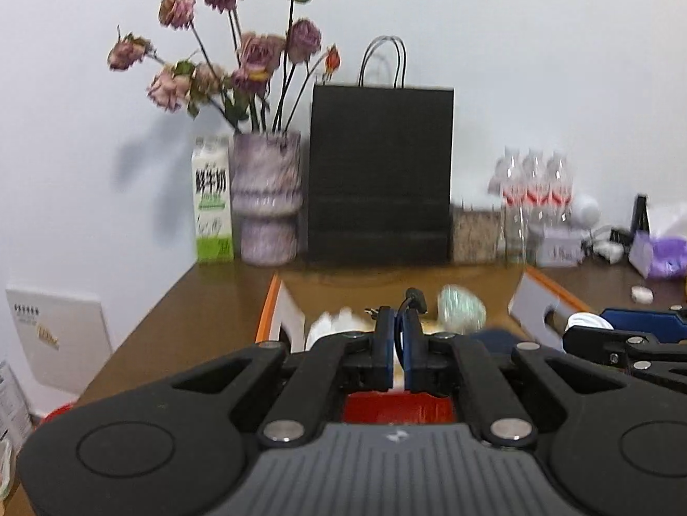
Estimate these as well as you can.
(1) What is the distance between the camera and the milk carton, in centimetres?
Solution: around 66 cm
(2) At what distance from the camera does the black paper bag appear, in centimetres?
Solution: around 68 cm
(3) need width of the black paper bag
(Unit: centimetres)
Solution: around 26 cm
